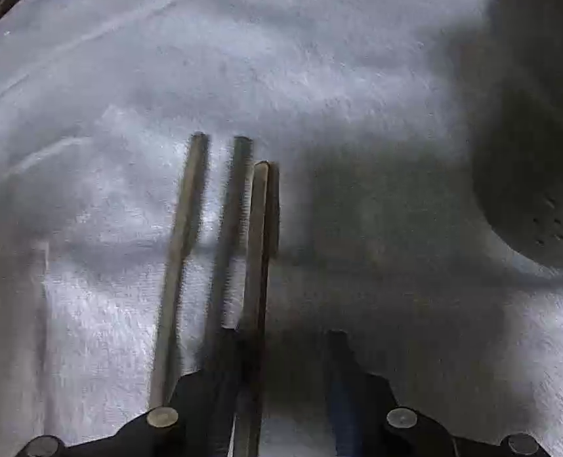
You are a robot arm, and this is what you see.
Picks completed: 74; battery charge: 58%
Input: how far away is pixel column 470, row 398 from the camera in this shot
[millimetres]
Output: 107
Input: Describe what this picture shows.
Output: A dim view from above shows thin sticks lying on a wrinkled, silvery-grey cloth-like surface, with dark gripper fingers at the bottom edge and a dark rounded object at the right.
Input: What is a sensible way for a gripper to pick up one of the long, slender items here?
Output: Close the fingers gently across its narrow sides near the middle, then lift it straight up so it stays balanced.
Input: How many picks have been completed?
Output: 74 picks have been completed.
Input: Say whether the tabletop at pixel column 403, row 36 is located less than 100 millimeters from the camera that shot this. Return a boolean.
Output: False
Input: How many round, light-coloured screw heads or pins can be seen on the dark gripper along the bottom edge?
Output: Four
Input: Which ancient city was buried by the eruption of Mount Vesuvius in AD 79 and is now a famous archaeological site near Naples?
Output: Pompeii was buried by the eruption of Mount Vesuvius in AD 79.
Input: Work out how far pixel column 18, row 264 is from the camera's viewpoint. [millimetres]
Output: 190
